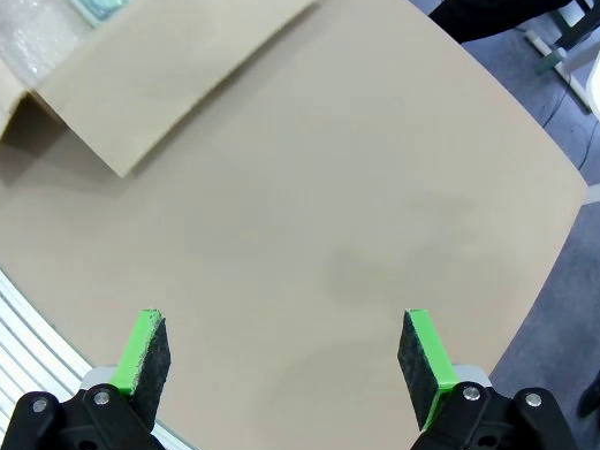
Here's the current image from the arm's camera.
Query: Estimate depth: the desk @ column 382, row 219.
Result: 46.5 cm
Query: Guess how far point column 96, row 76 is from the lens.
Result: 34.3 cm
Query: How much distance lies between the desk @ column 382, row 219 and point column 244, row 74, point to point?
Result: 22.7 cm
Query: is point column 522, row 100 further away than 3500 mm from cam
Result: no
